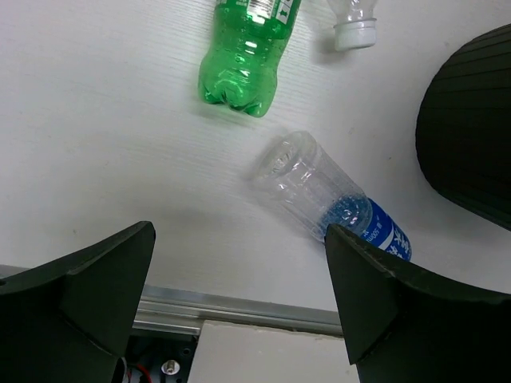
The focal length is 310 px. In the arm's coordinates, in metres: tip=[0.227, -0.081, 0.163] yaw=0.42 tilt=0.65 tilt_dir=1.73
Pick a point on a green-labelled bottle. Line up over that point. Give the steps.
Green-labelled bottle: at (252, 29)
Spot straight below the gripper: (213, 170)
Error right in the picture ≈ 0.025 m
Error up in the picture ≈ 0.109 m
Picture right, in the arm's axes = (cos(yaw), sin(yaw)) = (cos(0.42), sin(0.42)) = (0.913, 0.408)
Picture up, in the arm's axes = (-sin(yaw), cos(yaw)) = (-0.408, 0.913)
Move = error right × picture right + error up × picture up = 0.025 × (0.913, 0.408) + 0.109 × (-0.408, 0.913) = (-0.022, 0.110) m
Goal = tip + move = (0.227, -0.081) + (-0.022, 0.110) = (0.205, 0.029) m
Distance to move = √((-0.022)² + 0.110²) = 0.112 m
Already lined up (within 0.02 m)? 0.112 ≥ 0.02, so no
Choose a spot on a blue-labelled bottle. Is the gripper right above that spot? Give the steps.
Blue-labelled bottle: at (299, 175)
Spot straight below the gripper: (213, 170)
Error right in the picture ≈ 0.074 m
Error up in the picture ≈ -0.002 m
Picture right, in the arm's axes = (cos(yaw), sin(yaw)) = (cos(0.42), sin(0.42)) = (0.913, 0.408)
Picture up, in the arm's axes = (-sin(yaw), cos(yaw)) = (-0.408, 0.913)
Move = error right × picture right + error up × picture up = 0.074 × (0.913, 0.408) + (-0.002) × (-0.408, 0.913) = (0.068, 0.028) m
Goal = tip + move = (0.227, -0.081) + (0.068, 0.028) = (0.295, -0.053) m
Distance to move = √(0.068² + 0.028²) = 0.074 m
Lined up (within 0.02 m)? 0.074 ≥ 0.02, so no
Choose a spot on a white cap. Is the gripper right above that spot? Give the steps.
White cap: at (355, 35)
Spot straight below the gripper: (213, 170)
Error right in the picture ≈ 0.109 m
Error up in the picture ≈ 0.112 m
Picture right, in the arm's axes = (cos(yaw), sin(yaw)) = (cos(0.42), sin(0.42)) = (0.913, 0.408)
Picture up, in the arm's axes = (-sin(yaw), cos(yaw)) = (-0.408, 0.913)
Move = error right × picture right + error up × picture up = 0.109 × (0.913, 0.408) + 0.112 × (-0.408, 0.913) = (0.054, 0.147) m
Goal = tip + move = (0.227, -0.081) + (0.054, 0.147) = (0.281, 0.066) m
Distance to move = √(0.054² + 0.147²) = 0.157 m
Lined up (within 0.02 m)? 0.157 ≥ 0.02, so no
